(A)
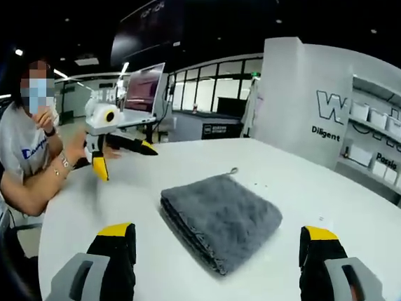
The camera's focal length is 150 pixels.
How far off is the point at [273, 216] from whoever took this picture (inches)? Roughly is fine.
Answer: About 9 inches.
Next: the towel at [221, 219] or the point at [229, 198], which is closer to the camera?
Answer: The towel at [221, 219].
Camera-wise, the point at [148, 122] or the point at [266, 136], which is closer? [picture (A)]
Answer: The point at [148, 122].
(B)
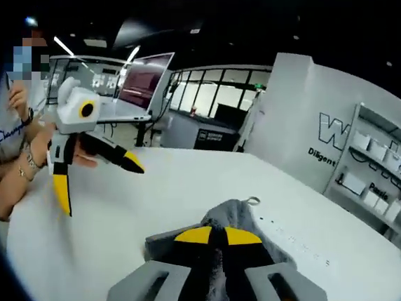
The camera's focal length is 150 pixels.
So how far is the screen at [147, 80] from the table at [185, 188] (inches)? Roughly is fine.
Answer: About 17 inches.
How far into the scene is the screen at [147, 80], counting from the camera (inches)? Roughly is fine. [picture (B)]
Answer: About 20 inches.
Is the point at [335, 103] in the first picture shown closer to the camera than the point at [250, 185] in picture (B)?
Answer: No.
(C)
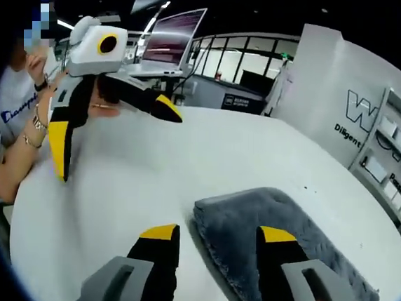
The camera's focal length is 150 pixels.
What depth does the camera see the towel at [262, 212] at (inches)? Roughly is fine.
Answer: About 7 inches.
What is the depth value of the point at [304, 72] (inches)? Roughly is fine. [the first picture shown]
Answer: About 72 inches.
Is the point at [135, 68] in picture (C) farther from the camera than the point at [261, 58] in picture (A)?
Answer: No.
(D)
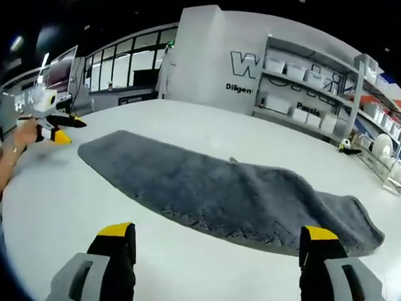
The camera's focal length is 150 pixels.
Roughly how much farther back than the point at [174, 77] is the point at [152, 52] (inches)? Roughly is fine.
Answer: About 25 inches.
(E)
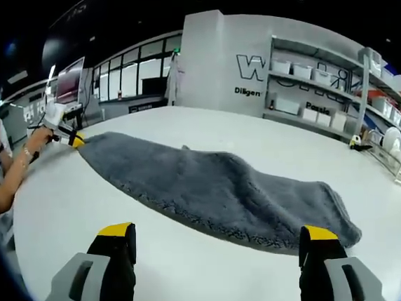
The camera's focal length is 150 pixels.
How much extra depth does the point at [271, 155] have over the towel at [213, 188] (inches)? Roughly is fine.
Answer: About 6 inches.
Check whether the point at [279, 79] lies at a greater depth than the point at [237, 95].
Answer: No.
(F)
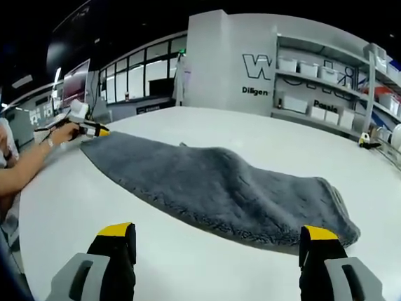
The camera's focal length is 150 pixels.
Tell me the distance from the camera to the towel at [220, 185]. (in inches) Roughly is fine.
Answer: About 9 inches.
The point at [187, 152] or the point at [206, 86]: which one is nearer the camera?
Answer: The point at [187, 152].
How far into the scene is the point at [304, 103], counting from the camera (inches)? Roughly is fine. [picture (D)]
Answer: About 78 inches.
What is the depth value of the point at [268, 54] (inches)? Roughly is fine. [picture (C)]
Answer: About 115 inches.
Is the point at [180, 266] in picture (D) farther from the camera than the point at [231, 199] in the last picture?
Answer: No.
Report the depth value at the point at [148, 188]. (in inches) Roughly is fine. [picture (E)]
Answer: About 9 inches.
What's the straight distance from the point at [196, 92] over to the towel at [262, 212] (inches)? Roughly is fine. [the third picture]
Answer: About 101 inches.
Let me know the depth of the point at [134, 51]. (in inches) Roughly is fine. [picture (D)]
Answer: About 134 inches.
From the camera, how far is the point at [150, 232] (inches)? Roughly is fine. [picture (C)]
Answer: About 4 inches.
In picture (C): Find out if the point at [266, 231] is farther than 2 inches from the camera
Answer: Yes.
